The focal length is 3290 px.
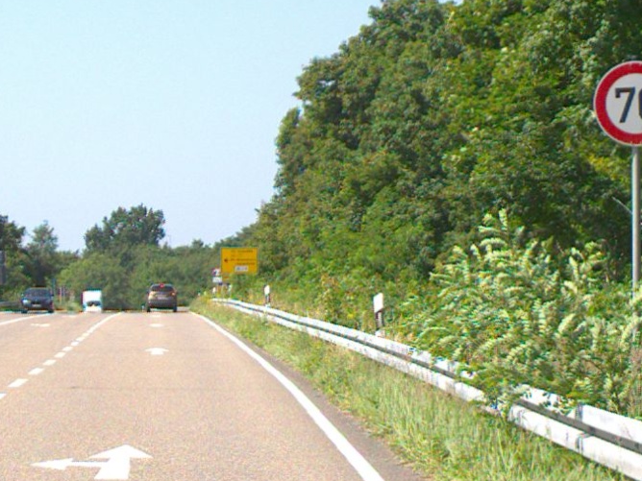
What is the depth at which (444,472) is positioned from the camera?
25355 millimetres

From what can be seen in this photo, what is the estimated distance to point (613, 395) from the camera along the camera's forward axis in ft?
62.9

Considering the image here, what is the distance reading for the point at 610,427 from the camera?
63.9 feet

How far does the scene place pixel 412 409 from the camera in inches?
1235

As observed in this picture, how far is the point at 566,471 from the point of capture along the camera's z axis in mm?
19598

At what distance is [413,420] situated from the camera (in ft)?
103
